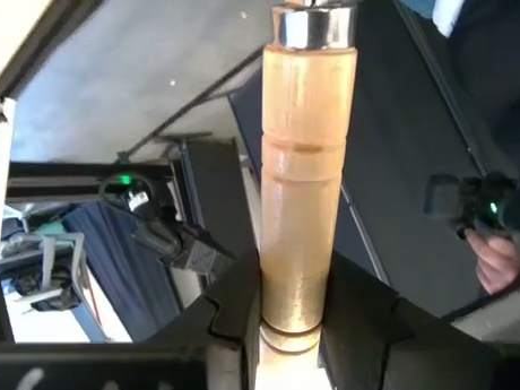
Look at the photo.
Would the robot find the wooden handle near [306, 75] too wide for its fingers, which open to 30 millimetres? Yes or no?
No.

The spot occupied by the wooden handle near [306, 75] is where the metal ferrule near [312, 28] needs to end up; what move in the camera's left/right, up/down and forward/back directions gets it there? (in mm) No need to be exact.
Left: 1 millimetre / down: 7 millimetres / forward: 3 millimetres.

